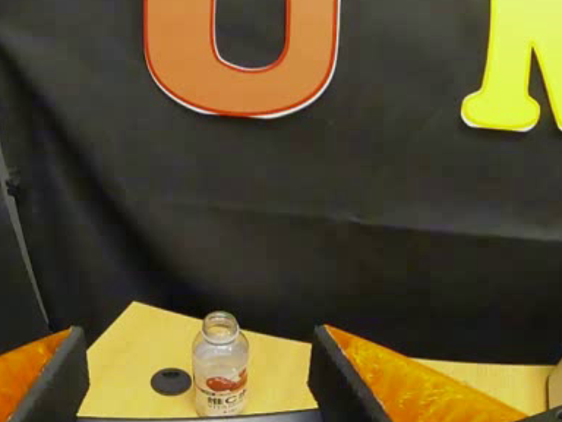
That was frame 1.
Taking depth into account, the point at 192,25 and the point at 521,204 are 51.9 cm apart.
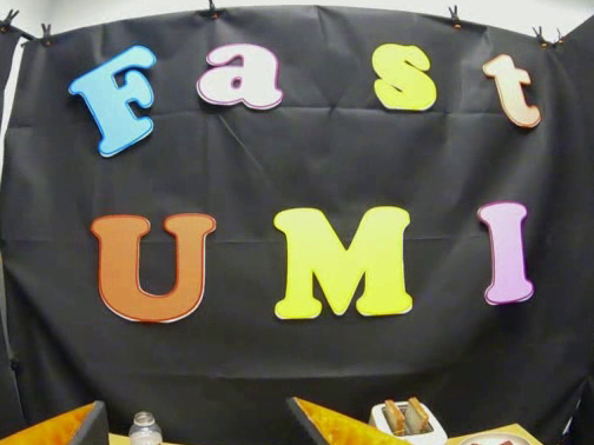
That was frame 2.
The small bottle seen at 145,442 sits 49.1 cm from the camera.
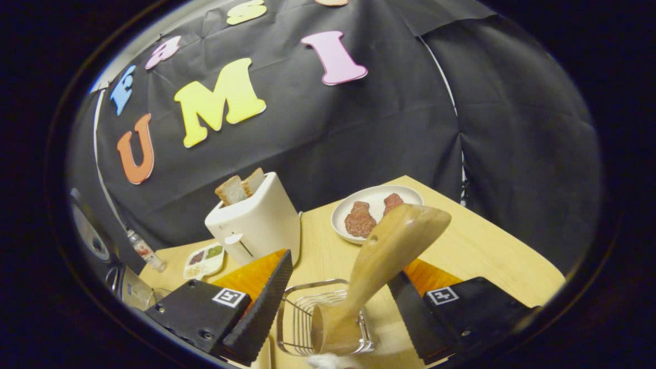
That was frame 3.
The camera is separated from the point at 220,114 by 51.0 cm.
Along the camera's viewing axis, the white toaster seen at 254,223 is 25.5 cm out.
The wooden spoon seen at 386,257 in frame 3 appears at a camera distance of 7.9 cm.
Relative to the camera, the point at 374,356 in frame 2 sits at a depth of 81.8 cm.
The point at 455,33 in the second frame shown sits 94.4 cm from the camera.
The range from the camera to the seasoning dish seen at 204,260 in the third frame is 36.4 cm.
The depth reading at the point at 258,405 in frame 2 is 76.8 cm.
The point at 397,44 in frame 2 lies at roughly 95.0 cm from the camera.
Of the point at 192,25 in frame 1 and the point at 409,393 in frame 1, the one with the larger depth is the point at 192,25 in frame 1.
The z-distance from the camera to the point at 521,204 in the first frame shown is 56.9 cm.
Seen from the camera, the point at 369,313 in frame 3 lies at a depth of 16.9 cm.
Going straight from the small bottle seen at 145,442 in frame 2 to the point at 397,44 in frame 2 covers 122.4 cm.
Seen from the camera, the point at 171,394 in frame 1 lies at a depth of 52.4 cm.
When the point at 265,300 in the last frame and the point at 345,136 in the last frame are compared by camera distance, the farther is the point at 345,136 in the last frame.
